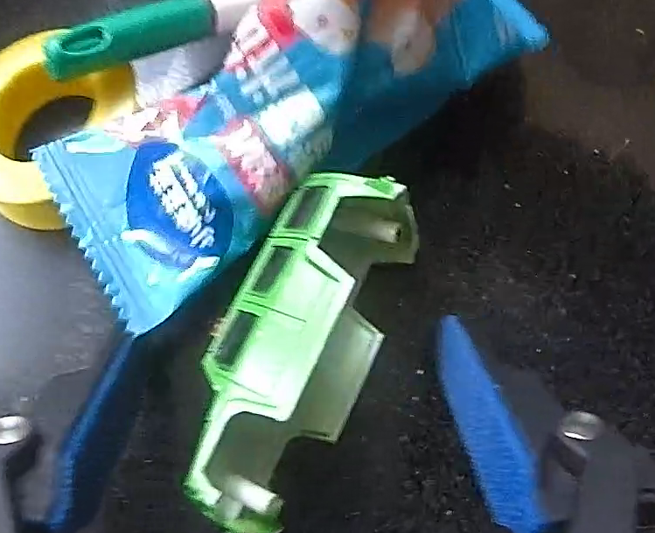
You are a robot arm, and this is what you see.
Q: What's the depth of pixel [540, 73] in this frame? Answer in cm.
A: Estimated at 16 cm.
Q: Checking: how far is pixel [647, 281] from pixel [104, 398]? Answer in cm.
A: Just about 15 cm.
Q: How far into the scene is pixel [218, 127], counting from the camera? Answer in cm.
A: I'd say 10 cm.
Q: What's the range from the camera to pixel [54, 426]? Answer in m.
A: It's 0.08 m away.
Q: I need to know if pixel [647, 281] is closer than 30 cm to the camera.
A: Yes
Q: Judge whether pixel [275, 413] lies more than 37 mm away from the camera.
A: Yes
